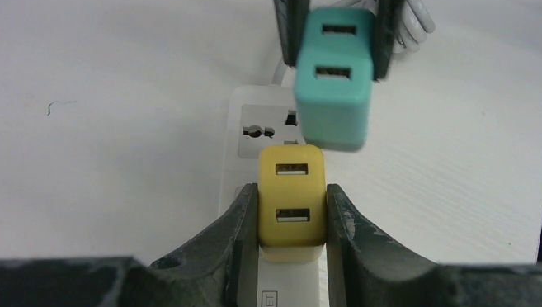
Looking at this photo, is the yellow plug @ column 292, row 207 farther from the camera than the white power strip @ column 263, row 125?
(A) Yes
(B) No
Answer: B
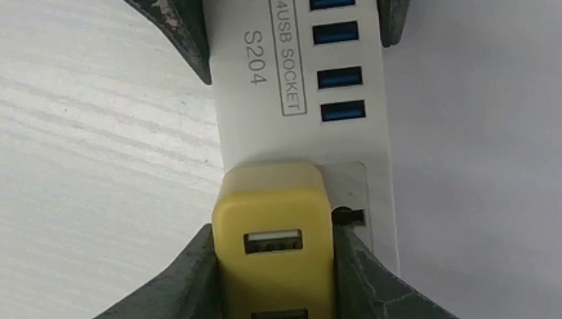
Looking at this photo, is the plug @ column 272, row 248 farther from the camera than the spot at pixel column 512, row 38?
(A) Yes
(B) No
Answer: B
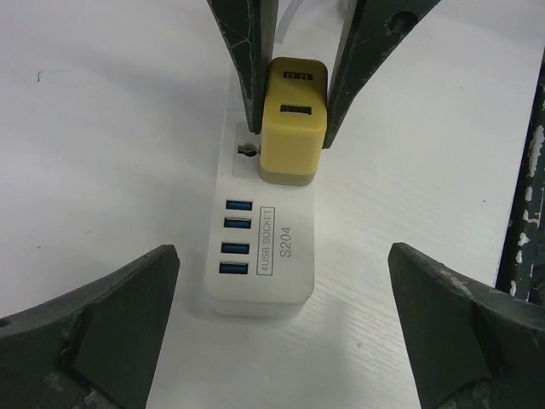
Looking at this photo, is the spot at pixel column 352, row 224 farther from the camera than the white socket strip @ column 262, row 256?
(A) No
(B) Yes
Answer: B
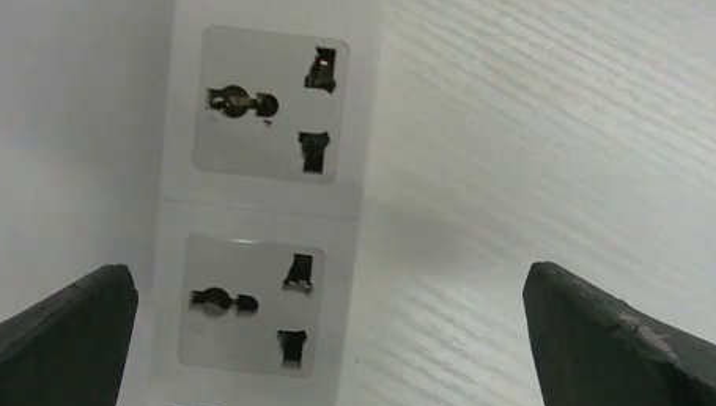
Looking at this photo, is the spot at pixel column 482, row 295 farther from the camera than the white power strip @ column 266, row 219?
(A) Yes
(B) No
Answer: A
